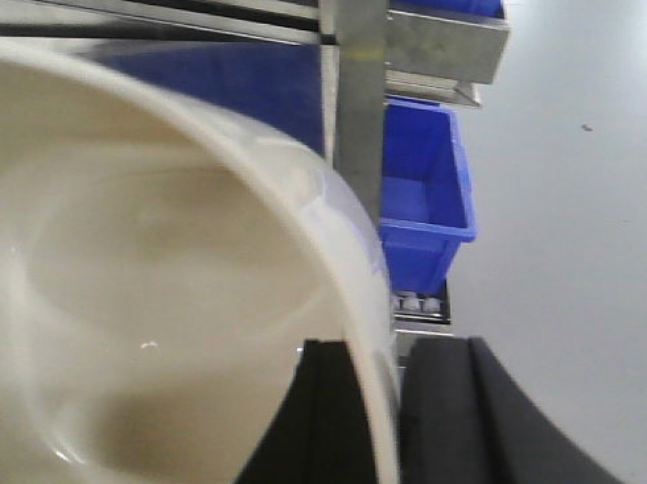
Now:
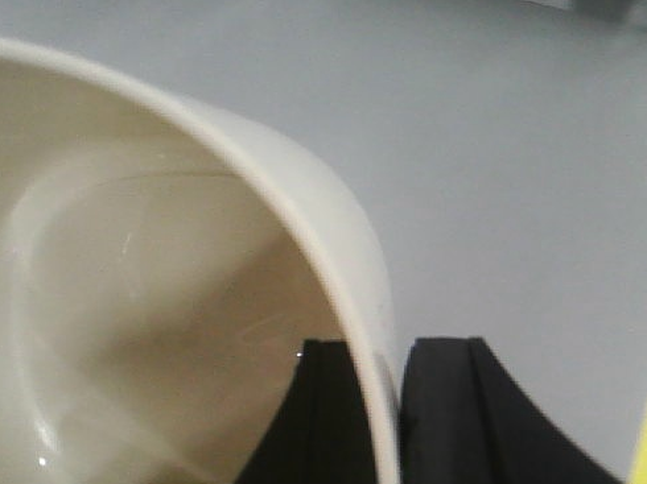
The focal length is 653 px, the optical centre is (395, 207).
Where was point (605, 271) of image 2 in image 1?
[609, 278]
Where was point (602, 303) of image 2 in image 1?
[607, 312]
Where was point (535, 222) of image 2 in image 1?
[537, 228]
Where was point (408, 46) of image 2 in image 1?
hidden
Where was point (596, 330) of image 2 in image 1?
[600, 339]
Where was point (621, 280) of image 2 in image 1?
[626, 287]
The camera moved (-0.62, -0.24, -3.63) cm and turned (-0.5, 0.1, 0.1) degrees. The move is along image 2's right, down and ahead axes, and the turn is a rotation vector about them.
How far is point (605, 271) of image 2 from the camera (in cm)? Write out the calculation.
Same point in image 1: (609, 278)
Lens distortion: small
Corrected for the turn = (609, 278) rotated by (0.5, -0.1, -0.1) degrees = (608, 272)
Shift in x = 608 - 605 = 3 px, too small to triangulate
Depth by eye: about 143.4 cm
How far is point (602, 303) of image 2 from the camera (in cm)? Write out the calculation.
Same point in image 1: (607, 312)
Lens distortion: small
Corrected for the turn = (607, 312) rotated by (0.5, -0.1, -0.1) degrees = (606, 306)
Shift in x = 606 - 602 = 4 px, too small to triangulate
Depth by eye: about 136.8 cm
